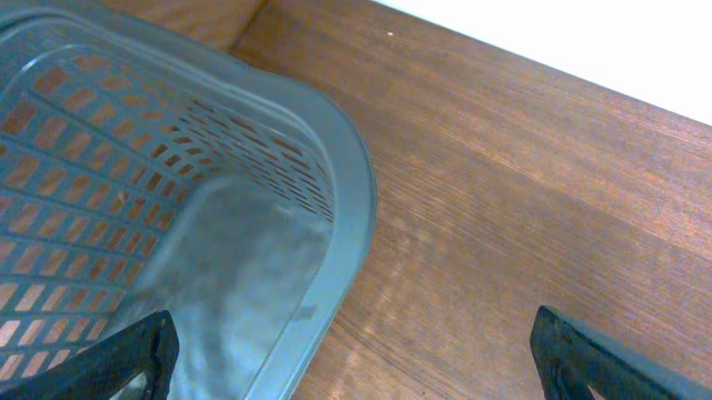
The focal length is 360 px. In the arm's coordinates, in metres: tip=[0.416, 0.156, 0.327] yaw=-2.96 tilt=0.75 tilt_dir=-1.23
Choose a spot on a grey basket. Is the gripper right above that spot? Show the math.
Grey basket: pixel (139, 117)
Spot straight below the gripper: (402, 312)
Error right in the image ≈ -0.240 m
Error up in the image ≈ 0.179 m
Image right, in the arm's axes = (cos(yaw), sin(yaw)) = (cos(-2.96), sin(-2.96)) = (-0.984, -0.181)
Image up, in the arm's axes = (-sin(yaw), cos(yaw)) = (0.181, -0.984)
Move = error right × image right + error up × image up = -0.240 × (-0.984, -0.181) + 0.179 × (0.181, -0.984) = (0.269, -0.133) m
New position = tip + move = (0.416, 0.156) + (0.269, -0.133) = (0.685, 0.023) m
Distance to move = √(0.269² + (-0.133)²) = 0.300 m
Lined up (within 0.02 m)? 0.300 ≥ 0.02, so no
